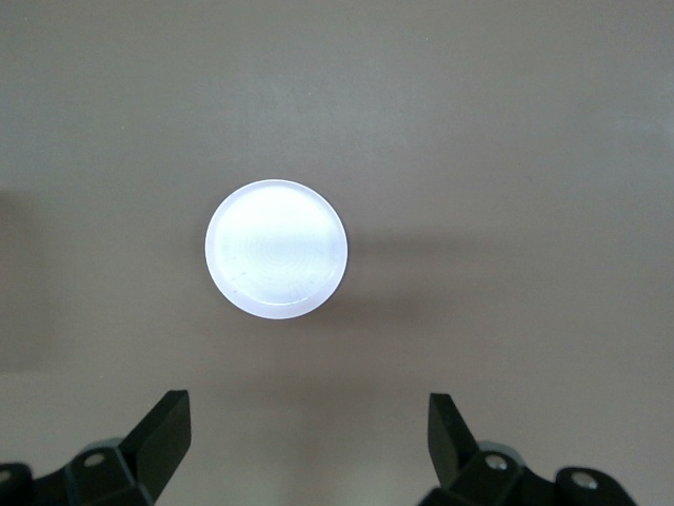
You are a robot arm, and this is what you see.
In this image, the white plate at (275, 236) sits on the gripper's left.
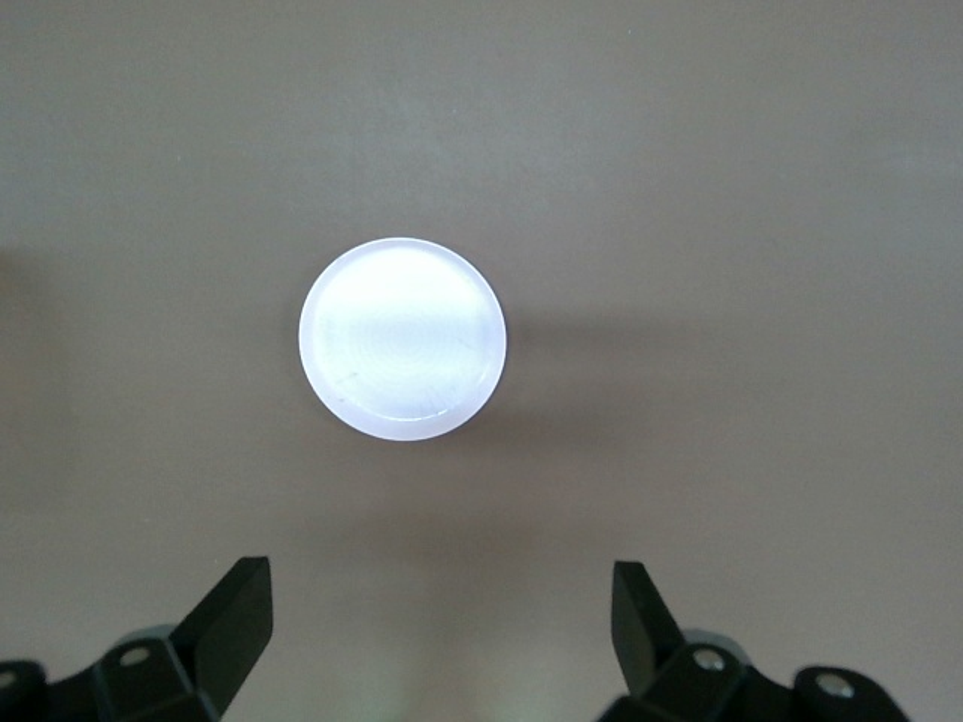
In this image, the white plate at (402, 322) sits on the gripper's left.
